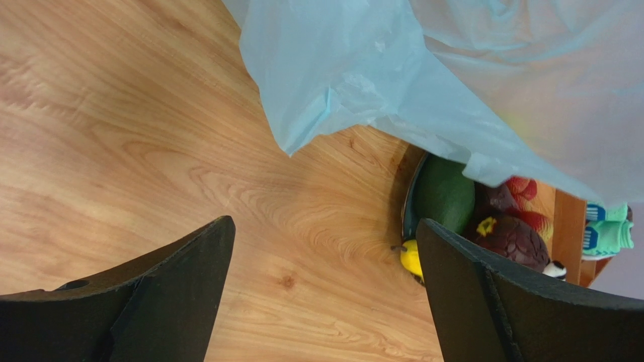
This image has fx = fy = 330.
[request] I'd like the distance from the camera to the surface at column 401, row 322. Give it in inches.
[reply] 16.1
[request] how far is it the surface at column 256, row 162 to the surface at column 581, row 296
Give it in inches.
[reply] 8.7
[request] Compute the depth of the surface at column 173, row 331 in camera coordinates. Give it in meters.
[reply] 0.091
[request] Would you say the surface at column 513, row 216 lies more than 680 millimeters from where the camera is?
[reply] Nope
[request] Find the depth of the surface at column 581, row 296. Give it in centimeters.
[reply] 6.8
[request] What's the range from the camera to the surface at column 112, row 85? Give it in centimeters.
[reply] 19.4
